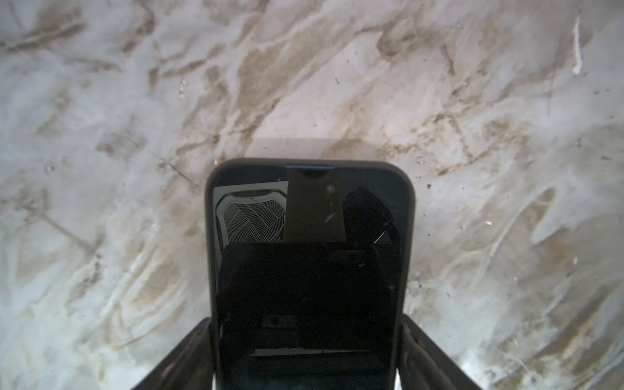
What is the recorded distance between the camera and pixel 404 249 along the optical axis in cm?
8.3

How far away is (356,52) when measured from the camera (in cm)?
8.3

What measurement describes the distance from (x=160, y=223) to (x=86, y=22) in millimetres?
73

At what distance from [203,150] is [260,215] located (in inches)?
1.36

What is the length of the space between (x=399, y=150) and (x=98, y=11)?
0.396 feet

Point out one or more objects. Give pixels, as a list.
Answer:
- black phone (310, 270)

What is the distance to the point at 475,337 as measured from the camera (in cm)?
9.7

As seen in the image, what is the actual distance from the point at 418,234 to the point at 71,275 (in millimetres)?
150

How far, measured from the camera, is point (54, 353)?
3.83 inches

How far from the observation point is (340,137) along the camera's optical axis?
0.284 feet

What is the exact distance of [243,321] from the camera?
0.271ft

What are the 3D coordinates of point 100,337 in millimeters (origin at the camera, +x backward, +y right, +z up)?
(-96, -97, -61)

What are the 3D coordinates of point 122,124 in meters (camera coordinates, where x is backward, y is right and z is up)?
(-0.086, -0.074, 0.026)

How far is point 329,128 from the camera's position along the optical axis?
0.086 meters

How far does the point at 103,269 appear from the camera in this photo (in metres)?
0.092
